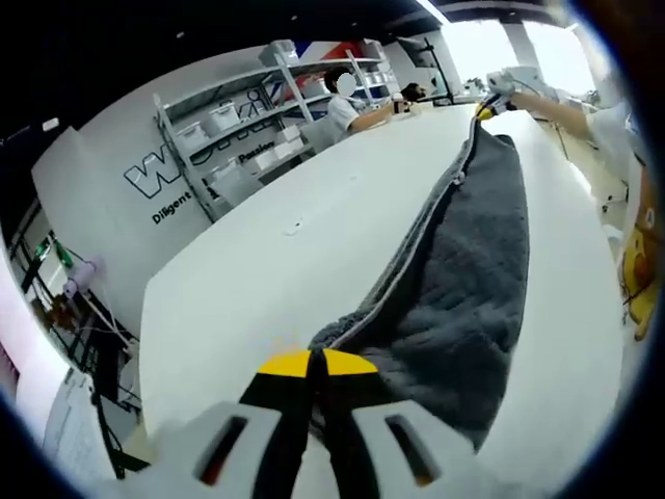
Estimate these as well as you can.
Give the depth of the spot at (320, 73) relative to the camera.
That's 268.1 centimetres.
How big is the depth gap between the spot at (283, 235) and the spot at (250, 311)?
About 16.2 centimetres further away.
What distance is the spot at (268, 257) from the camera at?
Depth: 42.9 centimetres.
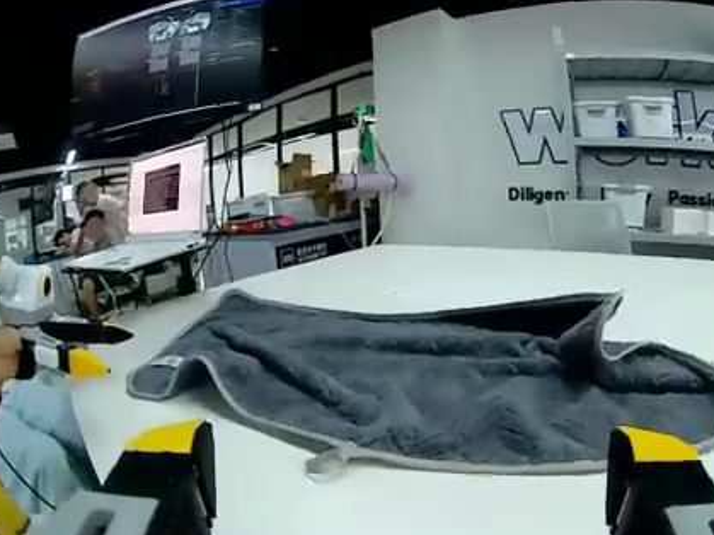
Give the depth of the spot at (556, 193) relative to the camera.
That's 231.6 centimetres.
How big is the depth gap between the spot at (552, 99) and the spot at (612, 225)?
About 81.9 centimetres further away.
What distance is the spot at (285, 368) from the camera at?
Depth: 36.8 centimetres.
